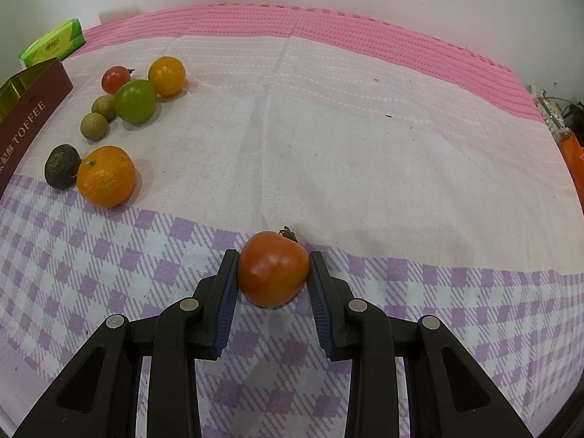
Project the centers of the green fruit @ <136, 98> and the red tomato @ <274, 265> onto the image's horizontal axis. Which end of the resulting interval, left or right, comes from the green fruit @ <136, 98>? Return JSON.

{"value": "left"}

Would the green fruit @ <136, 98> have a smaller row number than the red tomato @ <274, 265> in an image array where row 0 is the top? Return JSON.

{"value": "yes"}

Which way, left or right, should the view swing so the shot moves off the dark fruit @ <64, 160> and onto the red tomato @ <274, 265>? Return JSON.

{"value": "right"}

